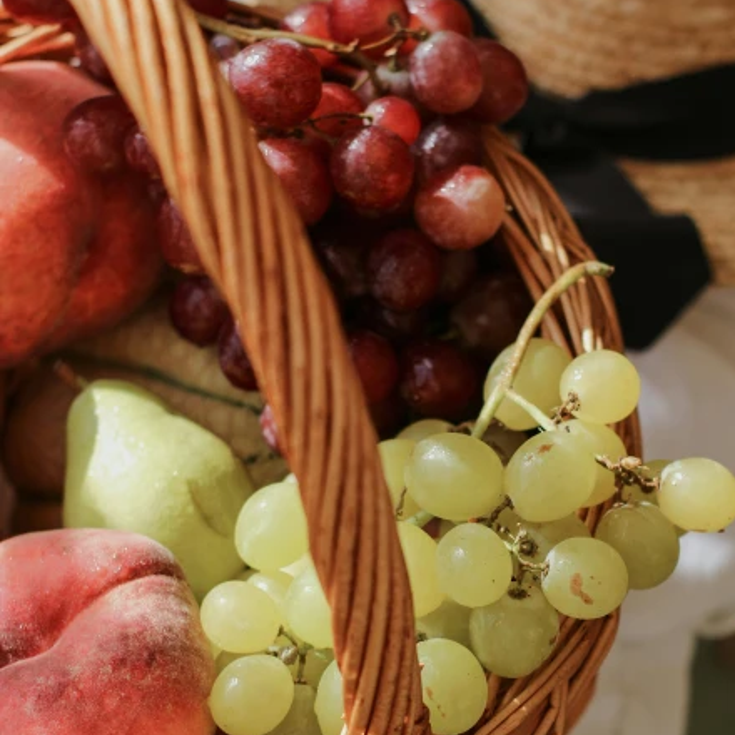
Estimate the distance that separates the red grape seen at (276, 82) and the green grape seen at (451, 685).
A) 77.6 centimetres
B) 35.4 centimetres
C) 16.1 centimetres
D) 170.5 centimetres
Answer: C)
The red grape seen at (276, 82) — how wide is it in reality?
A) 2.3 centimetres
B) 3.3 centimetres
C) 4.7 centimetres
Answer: A)
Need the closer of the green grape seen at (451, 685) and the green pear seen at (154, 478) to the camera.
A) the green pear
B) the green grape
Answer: B)
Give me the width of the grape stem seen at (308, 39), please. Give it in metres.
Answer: 0.003 metres
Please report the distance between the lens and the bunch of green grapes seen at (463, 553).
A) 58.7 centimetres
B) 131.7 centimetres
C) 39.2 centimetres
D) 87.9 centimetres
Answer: C)
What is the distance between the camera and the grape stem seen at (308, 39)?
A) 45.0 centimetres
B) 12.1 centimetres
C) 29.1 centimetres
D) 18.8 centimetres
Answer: A)
